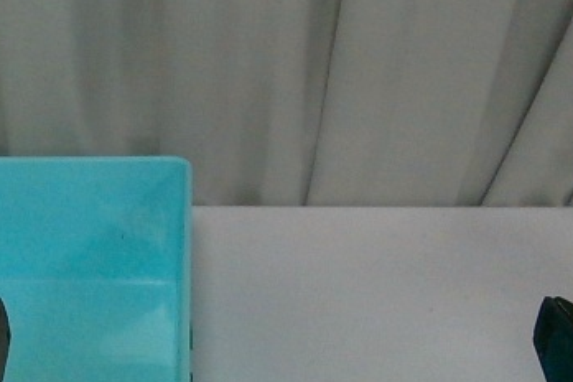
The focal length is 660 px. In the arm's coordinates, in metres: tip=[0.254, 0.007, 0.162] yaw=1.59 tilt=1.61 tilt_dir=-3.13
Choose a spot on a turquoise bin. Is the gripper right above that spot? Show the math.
Turquoise bin: at (5, 162)
Where the gripper would land: below the image
Error right in the image ≈ -0.132 m
Error up in the image ≈ 0.306 m
Image right, in the arm's axes = (cos(yaw), sin(yaw)) = (cos(1.59), sin(1.59)) = (-0.019, 1.000)
Image up, in the arm's axes = (-sin(yaw), cos(yaw)) = (-1.000, -0.019)
Move = error right × image right + error up × image up = -0.132 × (-0.019, 1.000) + 0.306 × (-1.000, -0.019) = (-0.303, -0.138) m
Target = tip + move = (0.254, 0.007) + (-0.303, -0.138) = (-0.049, -0.131) m
Distance to move = √((-0.303)² + (-0.138)²) = 0.333 m
Lined up (within 0.02 m)? 0.333 ≥ 0.02, so no
